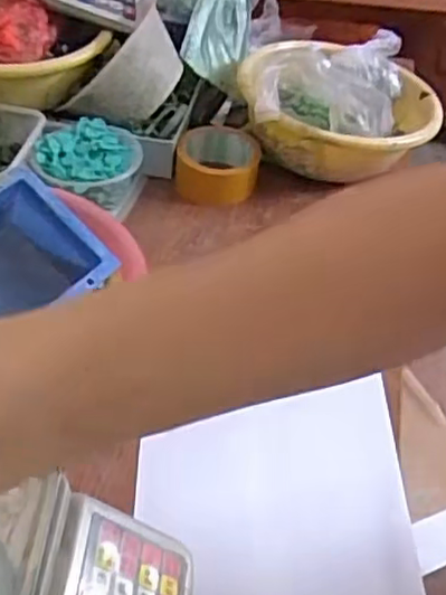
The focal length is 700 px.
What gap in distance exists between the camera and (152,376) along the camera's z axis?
202 mm

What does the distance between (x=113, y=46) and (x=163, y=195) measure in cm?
16.7

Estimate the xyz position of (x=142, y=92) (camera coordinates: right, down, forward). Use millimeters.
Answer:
(-97, -233, 821)

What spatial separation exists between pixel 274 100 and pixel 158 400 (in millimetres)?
633

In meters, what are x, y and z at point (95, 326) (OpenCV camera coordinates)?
(-0.035, 0.008, 0.185)

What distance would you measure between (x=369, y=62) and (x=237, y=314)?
0.762 meters

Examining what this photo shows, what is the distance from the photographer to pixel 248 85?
2.608 ft

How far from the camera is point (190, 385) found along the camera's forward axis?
0.700 ft

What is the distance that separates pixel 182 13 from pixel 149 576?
0.701m

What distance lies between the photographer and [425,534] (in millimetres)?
650

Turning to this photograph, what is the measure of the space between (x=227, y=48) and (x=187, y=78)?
0.271 feet

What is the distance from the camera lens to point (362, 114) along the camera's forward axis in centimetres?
78.4

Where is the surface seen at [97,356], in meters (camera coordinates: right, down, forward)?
(-0.034, 0.016, 0.184)

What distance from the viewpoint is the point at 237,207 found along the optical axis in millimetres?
801

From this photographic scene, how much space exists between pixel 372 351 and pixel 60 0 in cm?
66.1

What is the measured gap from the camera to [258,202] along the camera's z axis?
2.679ft

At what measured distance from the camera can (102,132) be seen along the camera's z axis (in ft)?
2.538

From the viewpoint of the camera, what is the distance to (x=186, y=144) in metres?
0.803
